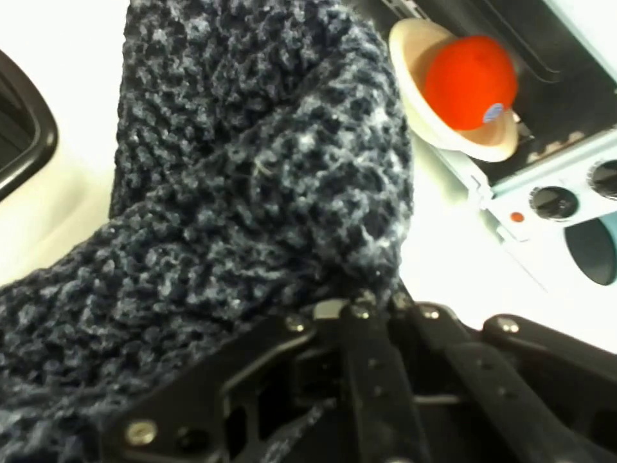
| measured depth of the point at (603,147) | 421 millimetres |
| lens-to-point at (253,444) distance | 106 millimetres |
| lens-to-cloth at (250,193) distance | 141 millimetres |
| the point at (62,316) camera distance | 147 millimetres |
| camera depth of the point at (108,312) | 146 millimetres |
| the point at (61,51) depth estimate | 357 millimetres |
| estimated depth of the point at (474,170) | 497 millimetres |
